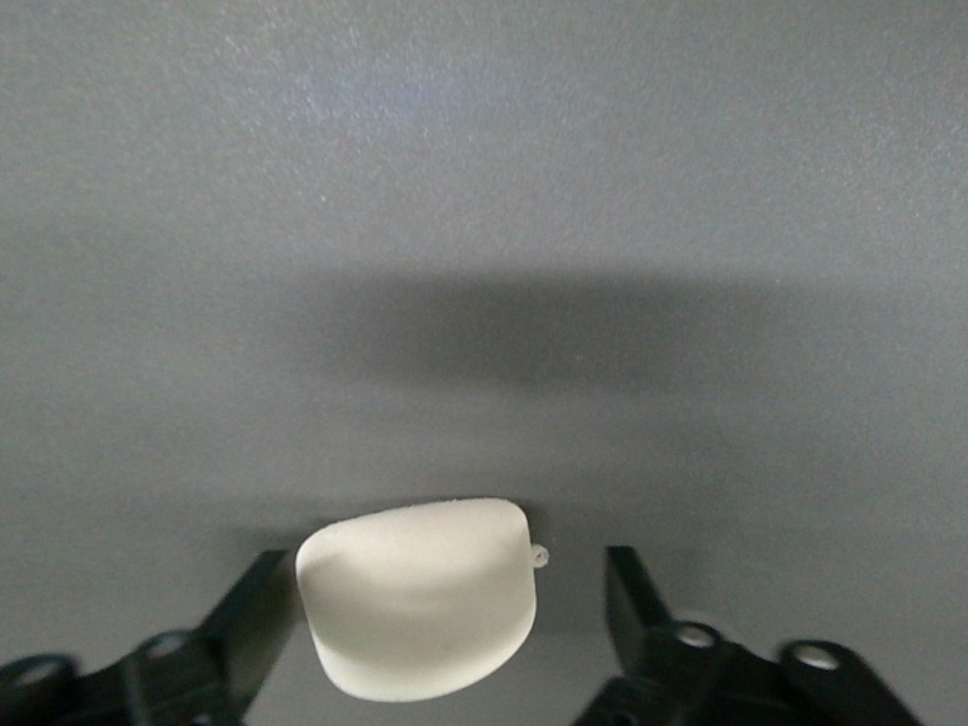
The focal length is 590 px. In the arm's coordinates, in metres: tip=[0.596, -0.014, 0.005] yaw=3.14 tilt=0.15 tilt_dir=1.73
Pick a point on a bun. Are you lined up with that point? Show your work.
Bun: pixel (419, 601)
Where the gripper would land: (451, 590)
Gap right in the image ≈ -0.007 m
Gap up in the image ≈ 0.010 m
Image right, in the arm's axes = (cos(yaw), sin(yaw)) = (cos(3.14), sin(3.14)) = (-1.000, 0.002)
Image up, in the arm's axes = (-sin(yaw), cos(yaw)) = (-0.002, -1.000)
Move = gap right × image right + gap up × image up = -0.007 × (-1.000, 0.002) + 0.010 × (-0.002, -1.000) = (0.007, -0.010) m
Goal = tip + move = (0.596, -0.014) + (0.007, -0.010) = (0.603, -0.024) m
Length of the move = √(0.007² + (-0.010)²) = 0.012 m
Lined up (within 0.02 m)? 0.012 < 0.02, so yes
